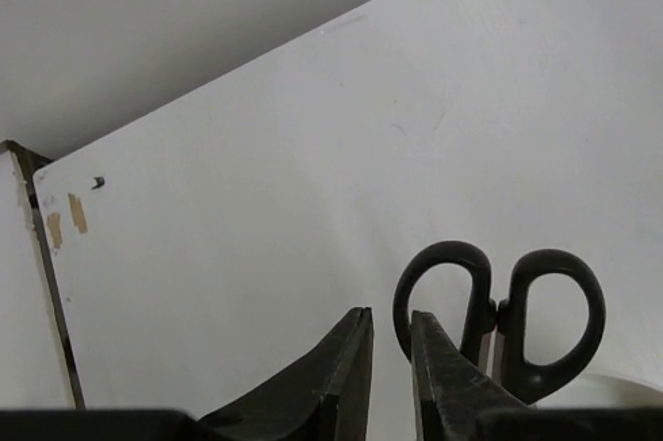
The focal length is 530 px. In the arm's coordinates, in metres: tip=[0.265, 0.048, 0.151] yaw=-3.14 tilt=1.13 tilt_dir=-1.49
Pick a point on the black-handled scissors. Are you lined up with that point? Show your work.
Black-handled scissors: at (522, 387)
Where the gripper would land if lowered vertically: (443, 343)
Error right in the picture ≈ 0.036 m
Error up in the picture ≈ -0.021 m
Picture right, in the arm's axes = (cos(yaw), sin(yaw)) = (cos(-3.14), sin(-3.14)) = (-1.000, -0.002)
Picture up, in the arm's axes = (-sin(yaw), cos(yaw)) = (0.002, -1.000)
Move = error right × picture right + error up × picture up = 0.036 × (-1.000, -0.002) + (-0.021) × (0.002, -1.000) = (-0.036, 0.021) m
Goal = tip + move = (0.265, 0.048) + (-0.036, 0.021) = (0.229, 0.069) m
Length of the move = √((-0.036)² + 0.021²) = 0.042 m
Lined up (within 0.02 m)? 0.042 ≥ 0.02, so no
